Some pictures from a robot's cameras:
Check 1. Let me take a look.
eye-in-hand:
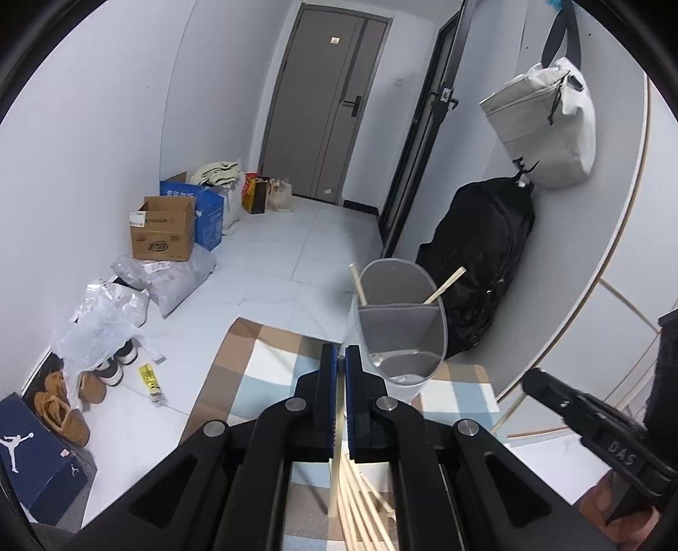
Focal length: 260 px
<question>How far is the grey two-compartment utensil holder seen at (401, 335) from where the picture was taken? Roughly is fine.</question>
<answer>29 cm</answer>
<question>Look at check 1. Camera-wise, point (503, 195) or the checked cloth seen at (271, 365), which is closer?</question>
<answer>the checked cloth seen at (271, 365)</answer>
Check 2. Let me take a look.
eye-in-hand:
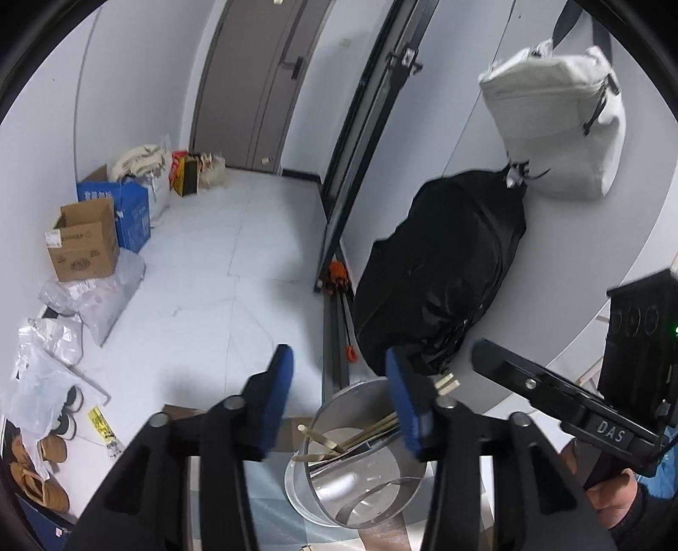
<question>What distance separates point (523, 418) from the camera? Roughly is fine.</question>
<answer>7 cm</answer>
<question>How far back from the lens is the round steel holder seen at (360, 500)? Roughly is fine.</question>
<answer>16 cm</answer>
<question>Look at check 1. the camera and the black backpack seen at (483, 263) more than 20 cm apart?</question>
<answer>yes</answer>
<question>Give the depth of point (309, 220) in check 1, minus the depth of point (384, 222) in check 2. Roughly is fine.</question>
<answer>101 cm</answer>
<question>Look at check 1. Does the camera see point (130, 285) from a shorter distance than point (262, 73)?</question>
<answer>yes</answer>
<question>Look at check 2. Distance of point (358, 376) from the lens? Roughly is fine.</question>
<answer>84 cm</answer>
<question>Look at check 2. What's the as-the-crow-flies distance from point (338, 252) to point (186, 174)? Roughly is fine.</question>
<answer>111 cm</answer>
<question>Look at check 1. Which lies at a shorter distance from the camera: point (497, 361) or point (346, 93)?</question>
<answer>point (497, 361)</answer>
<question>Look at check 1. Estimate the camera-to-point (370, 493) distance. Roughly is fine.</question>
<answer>22 cm</answer>
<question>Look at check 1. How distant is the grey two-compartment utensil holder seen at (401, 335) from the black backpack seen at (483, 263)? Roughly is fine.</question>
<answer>28 cm</answer>
